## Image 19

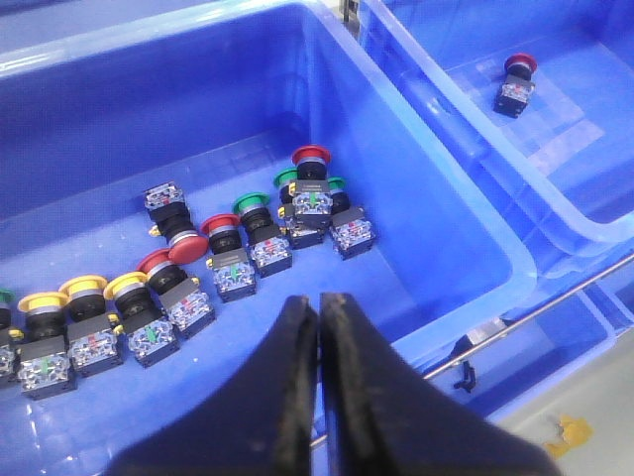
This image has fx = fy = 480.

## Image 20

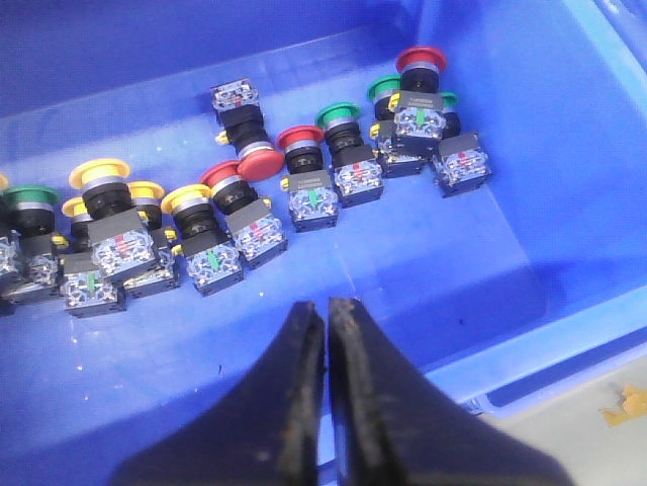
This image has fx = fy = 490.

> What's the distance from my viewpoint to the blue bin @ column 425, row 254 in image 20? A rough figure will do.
Approximately 382 millimetres.
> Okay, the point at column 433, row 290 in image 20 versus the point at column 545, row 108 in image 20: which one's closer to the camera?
The point at column 545, row 108 in image 20, by the look of it.
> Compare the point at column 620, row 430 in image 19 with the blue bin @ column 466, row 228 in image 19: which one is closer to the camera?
The closer one is the blue bin @ column 466, row 228 in image 19.
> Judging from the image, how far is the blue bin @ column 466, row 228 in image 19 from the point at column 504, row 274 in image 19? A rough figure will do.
That's roughly 41 millimetres.
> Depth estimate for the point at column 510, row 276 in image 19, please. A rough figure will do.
About 307 millimetres from the camera.
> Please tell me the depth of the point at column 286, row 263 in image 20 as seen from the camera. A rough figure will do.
The depth is 373 millimetres.
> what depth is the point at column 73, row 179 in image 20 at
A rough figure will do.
Estimated at 331 millimetres.
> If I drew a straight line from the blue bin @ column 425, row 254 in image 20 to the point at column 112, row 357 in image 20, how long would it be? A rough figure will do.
Approximately 236 millimetres.
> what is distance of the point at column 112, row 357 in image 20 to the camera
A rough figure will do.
I'd estimate 341 millimetres.
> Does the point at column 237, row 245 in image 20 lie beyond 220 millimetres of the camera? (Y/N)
Y
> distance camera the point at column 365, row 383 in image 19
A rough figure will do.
The camera is 76 millimetres from the point at column 365, row 383 in image 19.
